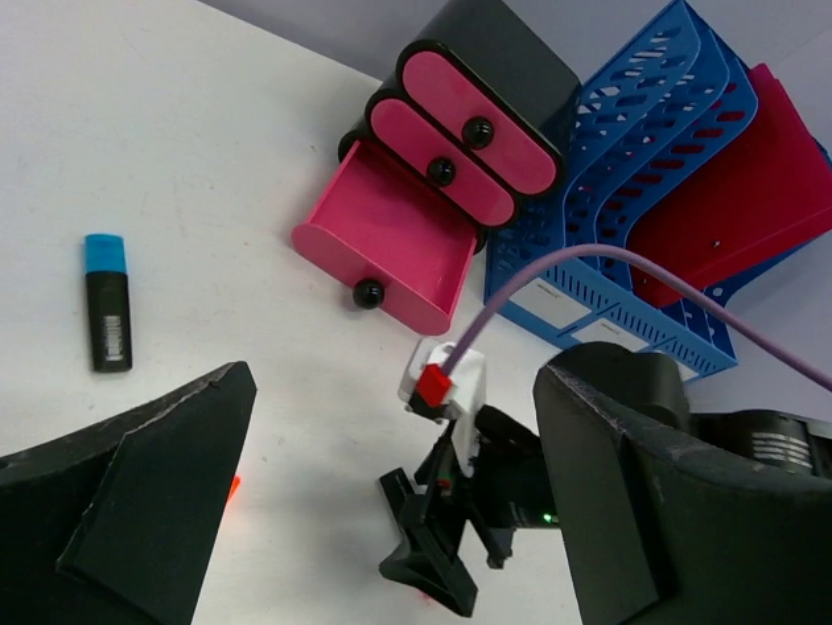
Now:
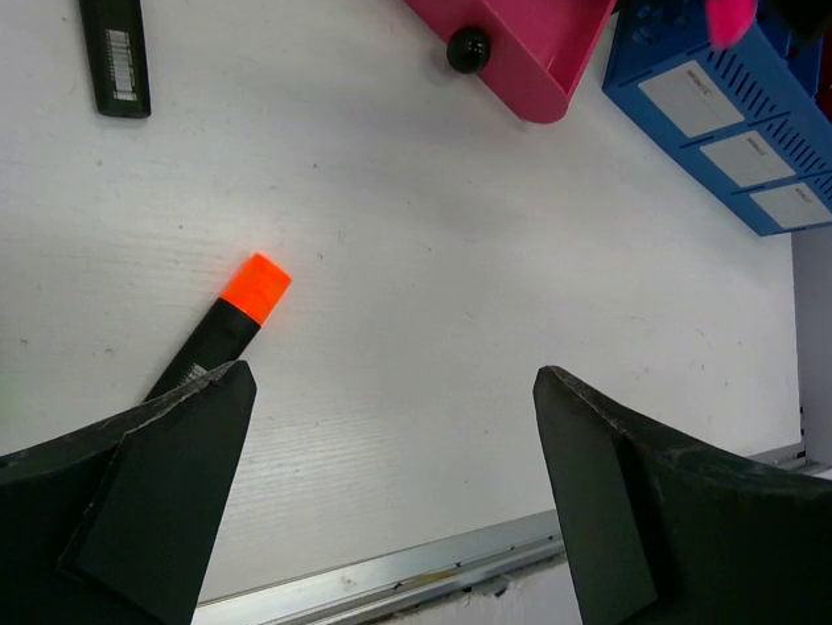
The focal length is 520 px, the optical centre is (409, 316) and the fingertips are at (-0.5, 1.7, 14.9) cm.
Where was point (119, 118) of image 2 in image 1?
[108, 373]
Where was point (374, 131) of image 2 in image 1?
[303, 358]
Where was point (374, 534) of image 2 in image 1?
out of view
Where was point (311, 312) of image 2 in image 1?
[256, 506]
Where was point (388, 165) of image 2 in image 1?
[316, 382]
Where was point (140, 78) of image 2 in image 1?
[126, 344]
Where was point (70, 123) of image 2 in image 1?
[72, 380]
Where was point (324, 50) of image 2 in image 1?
[261, 308]
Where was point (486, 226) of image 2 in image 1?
[401, 418]
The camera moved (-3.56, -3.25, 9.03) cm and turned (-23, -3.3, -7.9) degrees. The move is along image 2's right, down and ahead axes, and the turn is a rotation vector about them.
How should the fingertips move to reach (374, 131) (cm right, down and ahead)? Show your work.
Same point in image 1: (303, 358)
Lens distortion: small
Without the rotation = (303, 358) rotated by (23, 3.3, 7.9) degrees = (339, 130)
Parallax in x = 339 - 374 = -35 px
Pixels from centre = 339 - 409 = -70 px
Depth = (focal length * move right - pixels from centre * move ahead) / parallax = (520 * (-3.56) - (-70) * 9.03) / (-35) = (-1851.2 - (-632.1)) / (-35) = -1219.1 / (-35) = 34.8 cm
Right of the camera = (x - centre x) * depth / focal length = (374 - 409) * 34.8 / 520 = -2.3 cm
Down from the camera = (y - centre y) * depth / focal length = (131 - 316) * 34.8 / 520 = -12.4 cm
From the fingertips = (right, down, depth) - fingertips = (-2.3, -12.4, 34.8) - (-0.5, 1.7, 14.9) = (-1.8, -14.1, 19.9) cm
Between the fingers? no
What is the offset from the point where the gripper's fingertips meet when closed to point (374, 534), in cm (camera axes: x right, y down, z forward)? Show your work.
Same point in image 1: out of view, so can't triangulate
Depth ≈ 32.8 cm
Right of the camera = (x - centre x) * depth / focal length = (374 - 409) * 32.8 / 520 = -2.2 cm
Down from the camera = (y - centre y) * depth / focal length = (534 - 316) * 32.8 / 520 = 13.8 cm
From the fingertips = (right, down, depth) - fingertips = (-2.2, 13.8, 32.8) - (-0.5, 1.7, 14.9) = (-1.7, 12.1, 17.9) cm
Between the fingers? no
